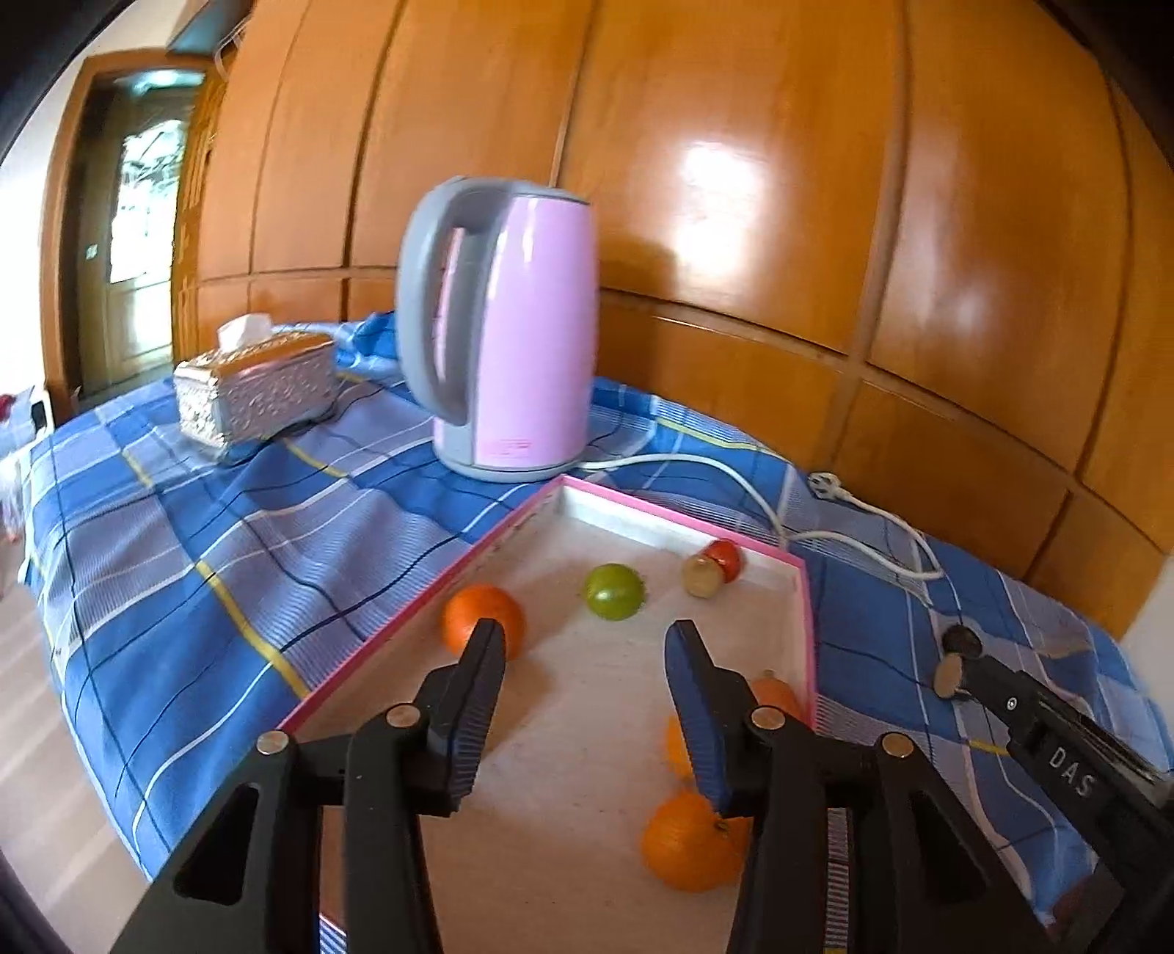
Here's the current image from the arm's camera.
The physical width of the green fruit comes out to 3.3cm.
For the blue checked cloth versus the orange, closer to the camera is the orange.
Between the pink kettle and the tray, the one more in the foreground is the tray.
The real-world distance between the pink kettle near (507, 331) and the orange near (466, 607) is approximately 20.8cm.
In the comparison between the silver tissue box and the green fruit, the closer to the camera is the green fruit.
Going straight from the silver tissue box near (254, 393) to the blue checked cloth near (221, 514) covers 14.3cm.
